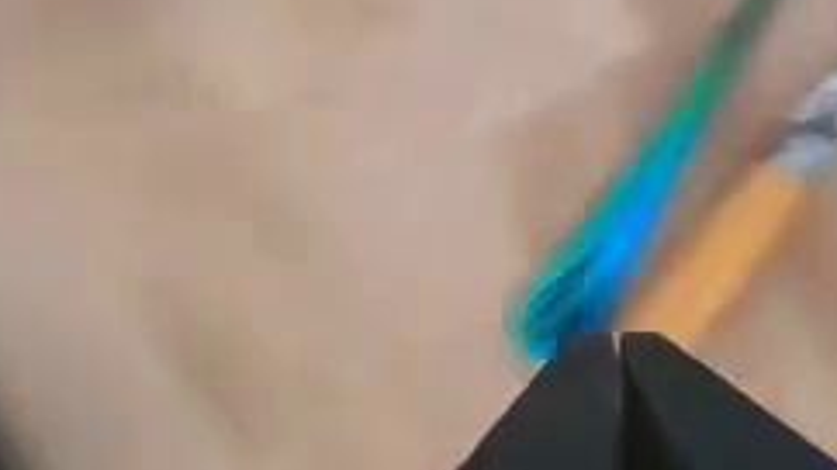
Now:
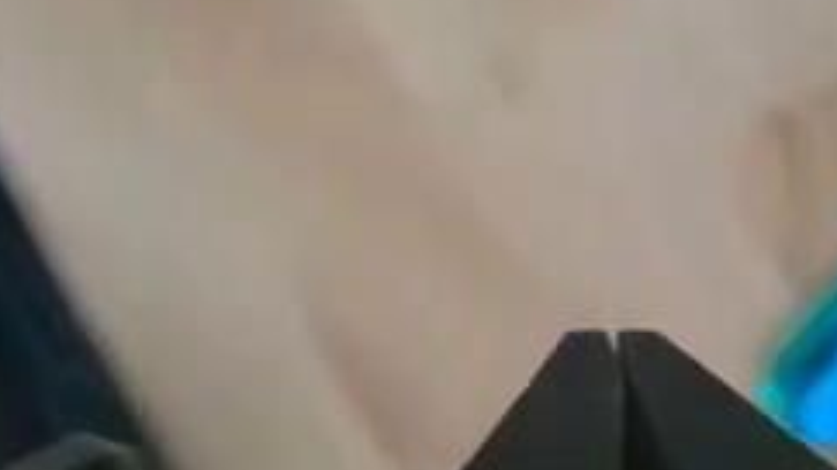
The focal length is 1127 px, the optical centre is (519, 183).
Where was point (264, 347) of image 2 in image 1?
[102, 333]
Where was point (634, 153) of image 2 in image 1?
[415, 157]
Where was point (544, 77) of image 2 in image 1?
[346, 101]
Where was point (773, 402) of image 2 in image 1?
[519, 342]
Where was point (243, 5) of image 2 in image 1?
[97, 46]
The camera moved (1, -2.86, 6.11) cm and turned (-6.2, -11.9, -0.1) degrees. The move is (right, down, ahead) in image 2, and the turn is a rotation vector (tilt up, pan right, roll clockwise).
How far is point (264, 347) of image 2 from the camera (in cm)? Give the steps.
In image 1: (102, 333)
Lens distortion: small
With the camera's turn undone = (102, 333) rotated by (6.2, 11.9, 0.1) degrees = (355, 205)
Parallax in y = 205 - 347 = -142 px
Pixels from centre = 205 - 183 = 22 px
Depth = (focal length * move down - pixels from centre * move ahead) / parallax = (1127 * (-2.86) - 22 * 6.11) / (-142) = (-3223.22 - 134.42) / (-142) = -3357.64 / (-142) = 23.6 cm
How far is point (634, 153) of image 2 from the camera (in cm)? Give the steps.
In image 1: (415, 157)
Lens distortion: small
With the camera's turn undone = (415, 157) rotated by (6.2, 11.9, 0.1) degrees = (650, 34)
Parallax in y = 34 - 153 = -119 px
Pixels from centre = 34 - 183 = -149 px
Depth = (focal length * move down - pixels from centre * move ahead) / parallax = (1127 * (-2.86) - (-149) * 6.11) / (-119) = (-3223.22 - (-910.39)) / (-119) = -2312.83 / (-119) = 19.4 cm
